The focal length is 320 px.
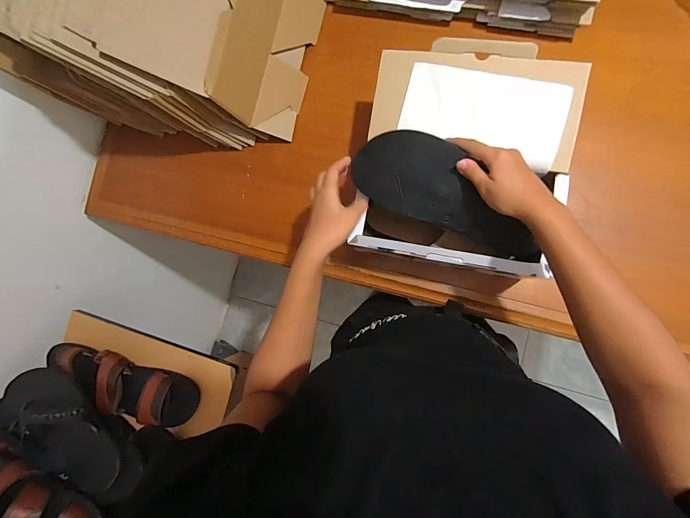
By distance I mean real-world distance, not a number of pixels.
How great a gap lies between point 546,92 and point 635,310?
303mm

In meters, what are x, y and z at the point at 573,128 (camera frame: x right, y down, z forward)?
(0.306, -0.174, 0.432)

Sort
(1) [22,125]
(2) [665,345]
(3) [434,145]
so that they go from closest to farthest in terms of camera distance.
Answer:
(2) [665,345], (3) [434,145], (1) [22,125]

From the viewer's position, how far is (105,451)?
22.23 inches

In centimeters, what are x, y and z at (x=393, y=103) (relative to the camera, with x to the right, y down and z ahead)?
(7.1, -22.7, 47.2)

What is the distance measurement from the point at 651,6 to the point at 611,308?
557 mm

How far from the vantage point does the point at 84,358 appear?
656 millimetres

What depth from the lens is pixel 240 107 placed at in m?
0.545

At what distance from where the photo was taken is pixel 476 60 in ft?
1.493

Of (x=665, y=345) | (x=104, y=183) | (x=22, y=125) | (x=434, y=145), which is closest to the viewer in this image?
(x=665, y=345)

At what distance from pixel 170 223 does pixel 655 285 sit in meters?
0.863

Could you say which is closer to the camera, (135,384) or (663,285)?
(663,285)

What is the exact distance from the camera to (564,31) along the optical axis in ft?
1.743

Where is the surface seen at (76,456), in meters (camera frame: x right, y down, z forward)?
(-0.475, 0.349, 0.570)

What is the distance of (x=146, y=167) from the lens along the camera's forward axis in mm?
665

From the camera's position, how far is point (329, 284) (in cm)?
127.1

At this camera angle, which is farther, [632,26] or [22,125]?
[22,125]

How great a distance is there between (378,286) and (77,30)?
1.807 ft

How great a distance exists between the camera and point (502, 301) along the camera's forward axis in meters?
0.533

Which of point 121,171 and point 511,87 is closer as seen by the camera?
point 511,87

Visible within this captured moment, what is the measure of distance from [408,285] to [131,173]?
0.613 m

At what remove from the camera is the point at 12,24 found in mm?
395

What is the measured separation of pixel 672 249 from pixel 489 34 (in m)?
0.467
